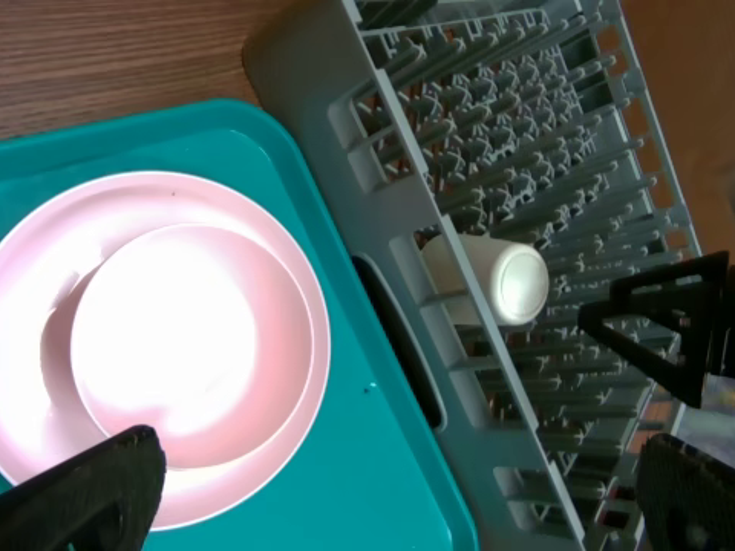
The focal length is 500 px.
<question>Estimate the depth separation of pixel (357, 365) relative to pixel (22, 302). (Unit: m) A rough figure will do.</question>
<answer>about 0.13 m</answer>
<question>Need to know if pixel (574, 496) is further from the camera than pixel (692, 461).</question>
<answer>yes</answer>
<question>Tell me if pixel (322, 306) is nearer to the camera than 0.7 m.</question>
<answer>yes</answer>
<question>How far is pixel (274, 221) from me, looking through this camera? (Unit: m) A rough figure will do.</question>
<answer>about 0.31 m</answer>
<question>Give the 3D distance separating pixel (57, 447) and pixel (322, 306). (Unit: m) A rough figure will do.</question>
<answer>about 0.16 m</answer>
<question>What depth does the camera see pixel (57, 447) at? (Unit: m) A rough figure will do.</question>
<answer>about 0.23 m</answer>
<question>How far is pixel (357, 365) to pixel (574, 496)? (Unit: m) A rough figure will do.</question>
<answer>about 0.25 m</answer>
